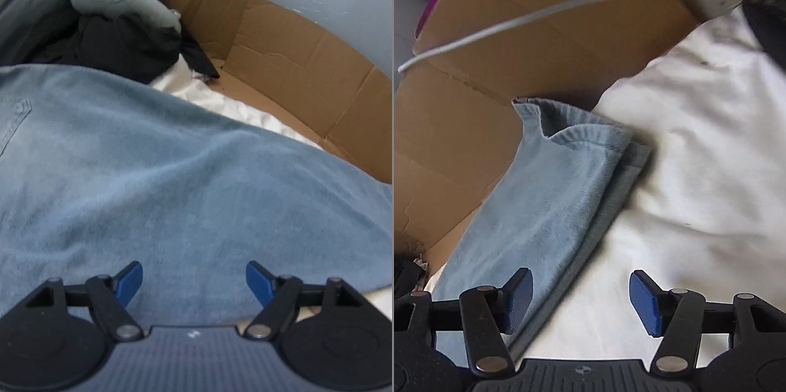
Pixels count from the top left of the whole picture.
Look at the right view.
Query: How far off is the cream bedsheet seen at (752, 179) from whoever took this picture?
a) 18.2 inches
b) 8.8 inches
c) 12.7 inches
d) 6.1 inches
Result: d
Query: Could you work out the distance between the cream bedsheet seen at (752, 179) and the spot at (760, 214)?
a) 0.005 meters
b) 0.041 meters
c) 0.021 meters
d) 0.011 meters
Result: c
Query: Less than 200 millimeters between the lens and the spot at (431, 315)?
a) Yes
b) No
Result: a
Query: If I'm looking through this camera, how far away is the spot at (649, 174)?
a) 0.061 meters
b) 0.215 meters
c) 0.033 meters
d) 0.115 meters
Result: b
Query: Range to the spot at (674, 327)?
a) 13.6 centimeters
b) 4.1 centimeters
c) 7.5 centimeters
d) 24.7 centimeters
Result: c
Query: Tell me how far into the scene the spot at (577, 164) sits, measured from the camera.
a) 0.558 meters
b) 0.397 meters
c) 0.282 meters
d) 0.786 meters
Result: c
